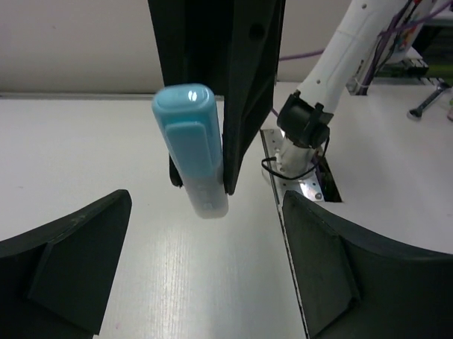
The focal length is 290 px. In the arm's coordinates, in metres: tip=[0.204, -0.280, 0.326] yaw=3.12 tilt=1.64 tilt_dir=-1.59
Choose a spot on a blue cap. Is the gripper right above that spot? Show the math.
Blue cap: pixel (185, 111)
Spot straight below the gripper: (204, 196)
Offset right in the image ≈ -0.008 m
Offset up in the image ≈ -0.006 m (as if seen from straight overhead; perspective puts the point's pixel above the landing spot)
Image right, in the arm's axes = (cos(yaw), sin(yaw)) = (cos(3.12), sin(3.12)) = (-1.000, 0.022)
Image up, in the arm's axes = (-sin(yaw), cos(yaw)) = (-0.022, -1.000)
Move = offset right × image right + offset up × image up = -0.008 × (-1.000, 0.022) + (-0.006) × (-0.022, -1.000) = (0.008, 0.006) m
Goal = tip + move = (0.204, -0.280) + (0.008, 0.006) = (0.212, -0.274) m
Distance to move = √(0.008² + 0.006²) = 0.010 m
Lined up (within 0.02 m)? 0.010 < 0.02, so yes
